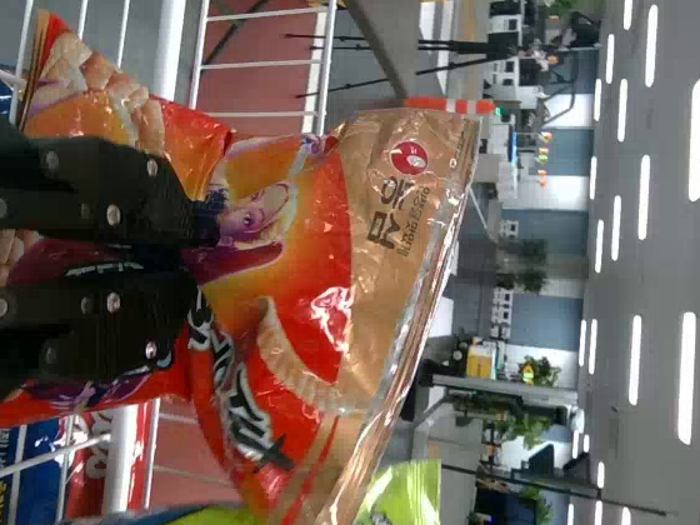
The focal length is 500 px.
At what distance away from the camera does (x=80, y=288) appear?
0.120 meters

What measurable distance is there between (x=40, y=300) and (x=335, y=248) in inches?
3.14

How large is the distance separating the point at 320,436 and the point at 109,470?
185mm

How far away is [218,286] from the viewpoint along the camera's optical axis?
15.8 centimetres

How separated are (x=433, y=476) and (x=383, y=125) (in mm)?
172

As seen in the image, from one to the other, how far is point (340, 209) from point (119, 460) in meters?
0.203

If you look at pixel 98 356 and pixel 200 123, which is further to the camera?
pixel 200 123

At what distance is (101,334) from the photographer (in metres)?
0.127

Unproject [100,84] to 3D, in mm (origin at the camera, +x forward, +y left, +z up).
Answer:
(189, 96, 69)

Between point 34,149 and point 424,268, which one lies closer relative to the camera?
point 34,149

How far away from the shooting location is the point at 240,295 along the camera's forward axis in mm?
154

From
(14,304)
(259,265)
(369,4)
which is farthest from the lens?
(369,4)

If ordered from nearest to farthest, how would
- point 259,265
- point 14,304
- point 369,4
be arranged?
1. point 14,304
2. point 259,265
3. point 369,4

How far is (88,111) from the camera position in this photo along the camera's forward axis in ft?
0.603

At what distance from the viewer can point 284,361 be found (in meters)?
0.147

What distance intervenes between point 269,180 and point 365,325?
61mm

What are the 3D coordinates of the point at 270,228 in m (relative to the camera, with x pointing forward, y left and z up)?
(0.159, 0.025, 0.011)

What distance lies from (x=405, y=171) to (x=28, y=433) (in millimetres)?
219

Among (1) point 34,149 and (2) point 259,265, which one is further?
(2) point 259,265

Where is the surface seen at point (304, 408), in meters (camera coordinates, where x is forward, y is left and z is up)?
(0.144, 0.013, -0.042)

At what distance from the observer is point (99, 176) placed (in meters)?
0.124

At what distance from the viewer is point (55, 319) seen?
113 millimetres

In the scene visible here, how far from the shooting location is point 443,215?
0.540 feet
